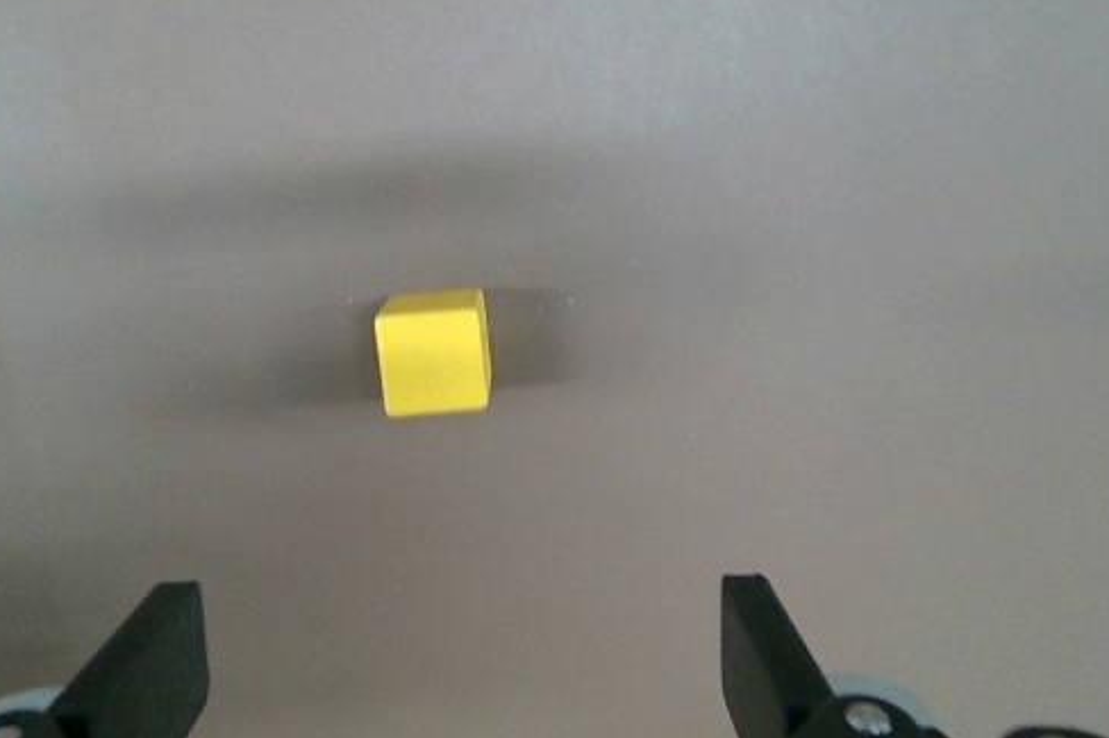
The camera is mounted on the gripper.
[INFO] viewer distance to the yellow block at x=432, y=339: 423 millimeters
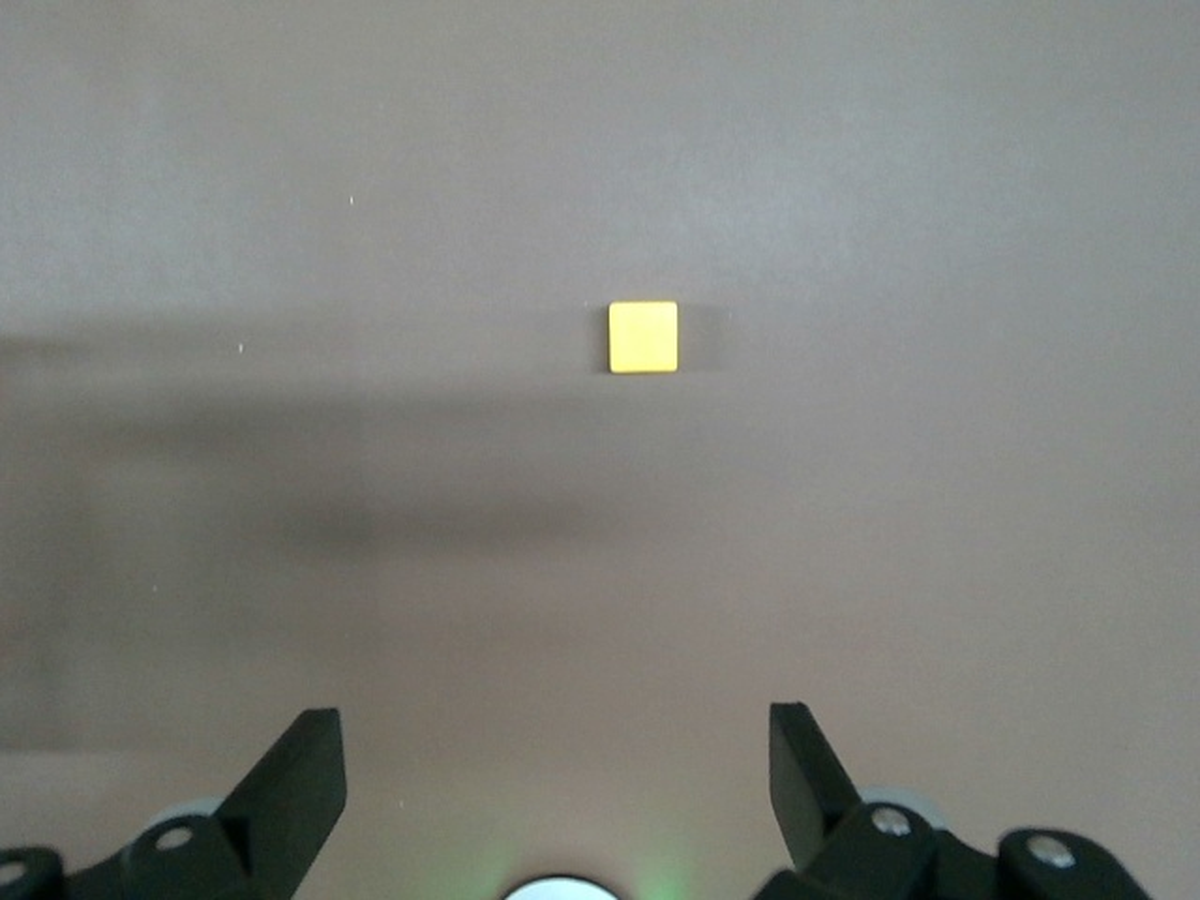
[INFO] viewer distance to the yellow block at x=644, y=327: 540 millimeters
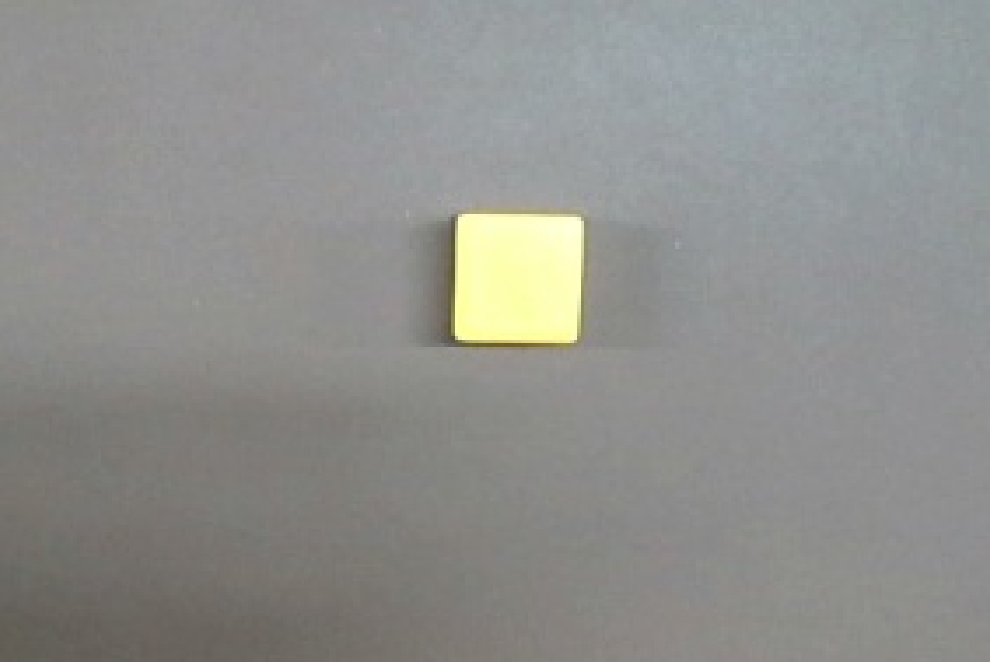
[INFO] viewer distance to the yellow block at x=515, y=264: 541 millimeters
